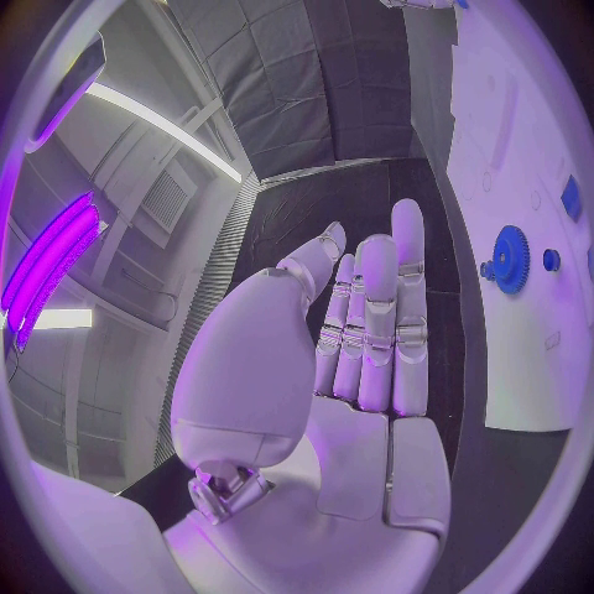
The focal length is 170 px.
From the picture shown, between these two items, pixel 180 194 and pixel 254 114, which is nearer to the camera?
pixel 254 114

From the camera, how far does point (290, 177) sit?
4.307ft

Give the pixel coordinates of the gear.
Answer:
(509, 256)

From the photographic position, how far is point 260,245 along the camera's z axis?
45.61 inches

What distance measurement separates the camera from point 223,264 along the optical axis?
137.7cm

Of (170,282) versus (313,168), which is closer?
(313,168)

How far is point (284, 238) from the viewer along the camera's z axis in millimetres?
1081

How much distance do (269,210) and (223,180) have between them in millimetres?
1417

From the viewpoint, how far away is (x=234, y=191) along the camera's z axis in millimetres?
1858

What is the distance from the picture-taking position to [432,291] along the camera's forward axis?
0.677 m

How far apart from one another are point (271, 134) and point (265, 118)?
117 millimetres

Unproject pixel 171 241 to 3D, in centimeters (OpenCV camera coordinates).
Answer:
(-167.3, -59.2, 174.7)

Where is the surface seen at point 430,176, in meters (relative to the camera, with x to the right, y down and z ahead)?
(0.907, -0.685, 0.841)

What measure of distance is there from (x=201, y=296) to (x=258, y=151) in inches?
45.33

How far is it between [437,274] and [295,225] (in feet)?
2.902

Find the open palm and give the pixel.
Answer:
(360, 371)

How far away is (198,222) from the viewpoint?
1.881 m

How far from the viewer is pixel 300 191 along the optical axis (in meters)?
1.191

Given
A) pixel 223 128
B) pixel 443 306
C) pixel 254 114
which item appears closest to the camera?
pixel 443 306
